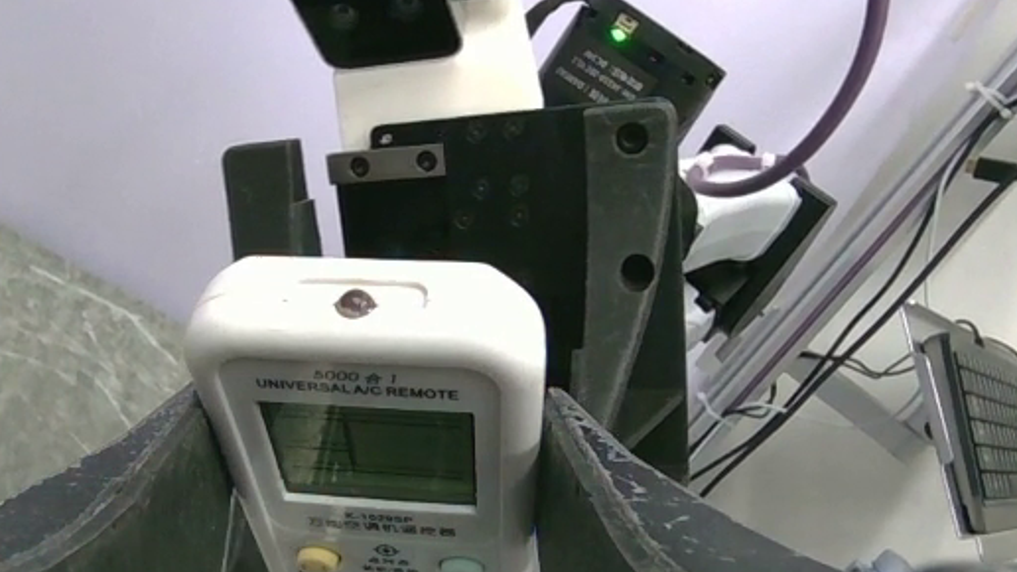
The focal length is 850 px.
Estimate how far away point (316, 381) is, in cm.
11.2
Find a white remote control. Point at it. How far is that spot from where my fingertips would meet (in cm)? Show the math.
Where the fingertips would meet: at (390, 399), depth ≈ 14.9 cm
White remote control: at (367, 361), depth ≈ 10.7 cm
Forward = object depth - fingertip depth = 10.7 - 14.9 = -4.2 cm
Right of the fingertips ≈ -0.1 cm
Down from the fingertips ≈ -1.0 cm
Straight-line distance = √(forward² + right² + down²) = √((-4.2)² + (-0.1)² + (-1.0)²) = 4.3 cm
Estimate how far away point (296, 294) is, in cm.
11.1
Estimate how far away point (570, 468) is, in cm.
11.1
